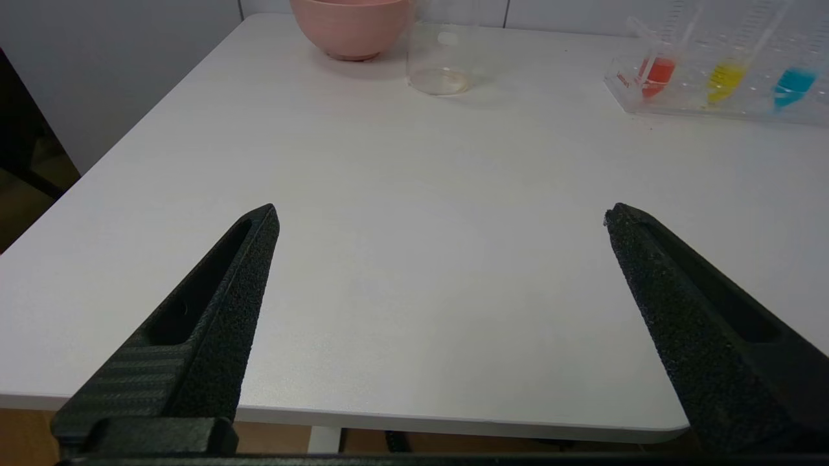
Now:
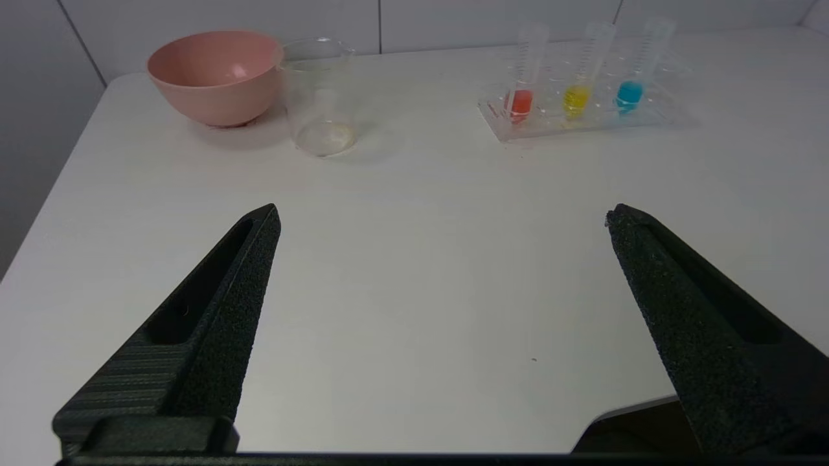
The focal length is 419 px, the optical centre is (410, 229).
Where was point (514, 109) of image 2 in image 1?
[651, 76]
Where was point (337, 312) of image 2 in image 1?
[429, 225]
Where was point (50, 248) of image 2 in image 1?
[169, 126]
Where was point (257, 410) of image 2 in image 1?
[330, 292]
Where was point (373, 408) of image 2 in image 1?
[455, 319]
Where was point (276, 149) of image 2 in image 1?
[389, 83]
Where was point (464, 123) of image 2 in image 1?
[587, 89]
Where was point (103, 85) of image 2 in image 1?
[241, 18]
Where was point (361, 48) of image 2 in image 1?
[485, 17]
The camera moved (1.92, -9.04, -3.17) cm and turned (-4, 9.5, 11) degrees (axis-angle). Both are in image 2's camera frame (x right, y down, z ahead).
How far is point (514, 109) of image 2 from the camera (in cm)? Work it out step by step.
Match in image 1: (651, 76)
Lens distortion: small
With the camera's turn undone = (651, 76) rotated by (4, -9.5, -11) degrees = (538, 19)
Parallax in y = 19 − 109 = -90 px
Pixels from centre = 19 − 229 = -210 px
Depth = (focal length × move down − pixels from centre × move ahead) / parallax = (419 × (-9.04) − (-210) × (-3.17)) / (-90) = (-3787.76 − 665.7) / (-90) = -4453.46 / (-90) = 49.5 cm
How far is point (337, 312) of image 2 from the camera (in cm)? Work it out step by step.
Match in image 1: (429, 225)
Lens distortion: small
With the camera's turn undone = (429, 225) rotated by (4, -9.5, -11) degrees = (356, 199)
Parallax in y = 199 − 312 = -113 px
Pixels from centre = 199 − 229 = -30 px
Depth = (focal length × move down − pixels from centre × move ahead) / parallax = (419 × (-9.04) − (-30) × (-3.17)) / (-113) = (-3787.76 − 95.1) / (-113) = -3882.86 / (-113) = 34.4 cm
